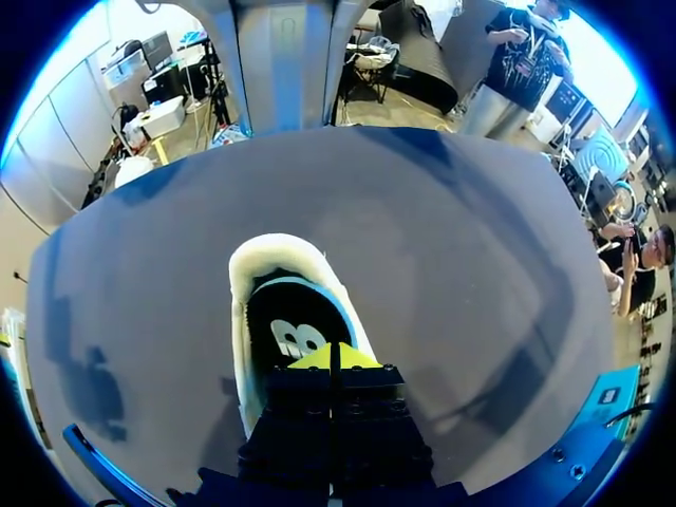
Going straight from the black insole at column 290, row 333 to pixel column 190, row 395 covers sixteen centimetres.
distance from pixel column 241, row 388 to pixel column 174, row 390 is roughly fifteen centimetres
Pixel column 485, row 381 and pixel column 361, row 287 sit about eighteen centimetres from each other.
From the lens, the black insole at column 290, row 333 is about eleven centimetres away.
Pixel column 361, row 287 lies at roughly twenty-one centimetres from the camera.
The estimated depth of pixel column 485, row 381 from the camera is eighteen centimetres.
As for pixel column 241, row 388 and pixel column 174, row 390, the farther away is pixel column 174, row 390.
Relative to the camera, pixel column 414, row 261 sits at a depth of twenty-three centimetres.
